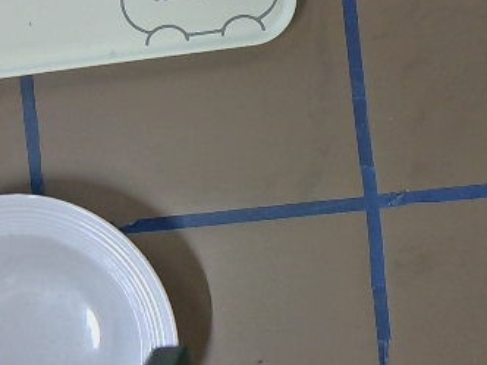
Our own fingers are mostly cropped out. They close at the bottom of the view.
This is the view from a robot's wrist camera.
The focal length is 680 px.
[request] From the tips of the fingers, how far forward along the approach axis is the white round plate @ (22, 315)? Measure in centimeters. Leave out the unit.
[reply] 32.9
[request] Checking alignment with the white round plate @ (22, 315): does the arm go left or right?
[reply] left
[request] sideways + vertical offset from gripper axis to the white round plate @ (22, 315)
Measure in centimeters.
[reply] left by 25.0, down by 13.1
